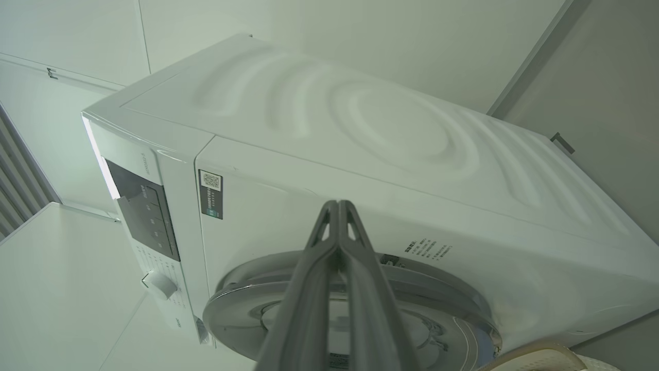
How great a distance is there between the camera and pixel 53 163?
1.049 metres

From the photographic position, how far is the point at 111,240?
1.117 meters

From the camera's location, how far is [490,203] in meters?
0.305

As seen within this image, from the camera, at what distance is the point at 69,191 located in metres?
1.151

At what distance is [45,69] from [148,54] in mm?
389

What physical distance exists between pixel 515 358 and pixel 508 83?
687 millimetres

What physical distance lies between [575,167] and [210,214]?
686 millimetres

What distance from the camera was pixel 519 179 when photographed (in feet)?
1.238

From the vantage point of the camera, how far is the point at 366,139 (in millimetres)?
332

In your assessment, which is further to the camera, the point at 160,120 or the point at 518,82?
the point at 518,82

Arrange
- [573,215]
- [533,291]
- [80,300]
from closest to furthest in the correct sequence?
[533,291]
[573,215]
[80,300]

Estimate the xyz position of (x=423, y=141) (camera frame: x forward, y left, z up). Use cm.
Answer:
(37.7, -14.4, 9.0)

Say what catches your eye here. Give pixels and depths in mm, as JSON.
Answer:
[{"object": "door", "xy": [453, 309], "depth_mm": 269}, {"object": "machine", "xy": [391, 128], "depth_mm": 377}]

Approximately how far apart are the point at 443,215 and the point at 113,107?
338 mm

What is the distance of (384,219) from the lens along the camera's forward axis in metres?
0.248

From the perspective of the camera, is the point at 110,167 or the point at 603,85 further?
the point at 603,85

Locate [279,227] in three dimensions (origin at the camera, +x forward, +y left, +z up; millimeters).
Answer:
(273, 51, -26)

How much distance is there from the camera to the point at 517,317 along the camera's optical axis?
332 mm
